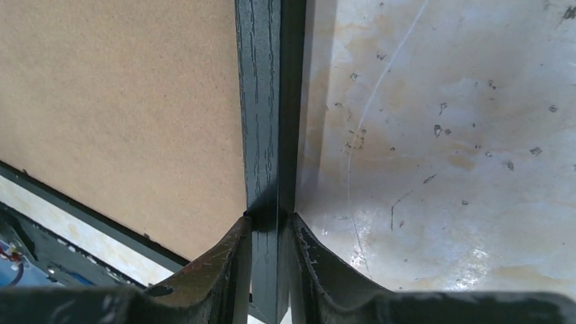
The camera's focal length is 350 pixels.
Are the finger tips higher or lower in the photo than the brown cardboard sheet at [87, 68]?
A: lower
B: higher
A
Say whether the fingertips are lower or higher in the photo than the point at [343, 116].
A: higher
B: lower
B
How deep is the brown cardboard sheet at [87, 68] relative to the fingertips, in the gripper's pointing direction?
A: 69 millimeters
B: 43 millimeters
A
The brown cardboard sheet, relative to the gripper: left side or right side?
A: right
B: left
B
